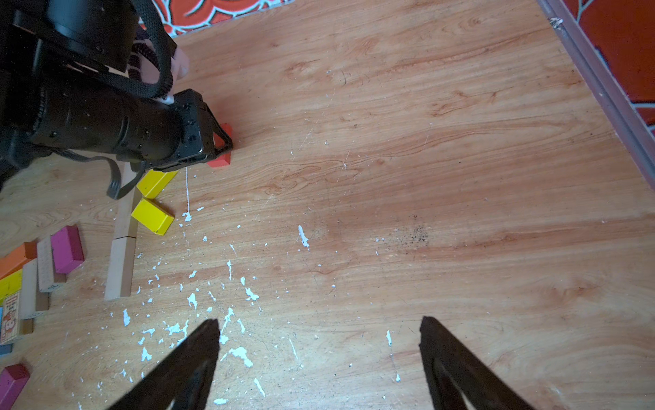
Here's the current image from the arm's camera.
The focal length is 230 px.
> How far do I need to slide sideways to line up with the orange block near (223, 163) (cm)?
14.7 to the left
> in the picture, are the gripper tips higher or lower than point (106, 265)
lower
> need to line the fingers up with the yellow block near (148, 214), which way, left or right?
left
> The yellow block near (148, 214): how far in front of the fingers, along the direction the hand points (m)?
0.223
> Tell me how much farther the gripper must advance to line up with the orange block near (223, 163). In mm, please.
266
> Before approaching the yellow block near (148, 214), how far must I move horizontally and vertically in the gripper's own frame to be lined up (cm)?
25.0 to the left and 7.7 down
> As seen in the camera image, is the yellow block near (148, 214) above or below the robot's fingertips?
above
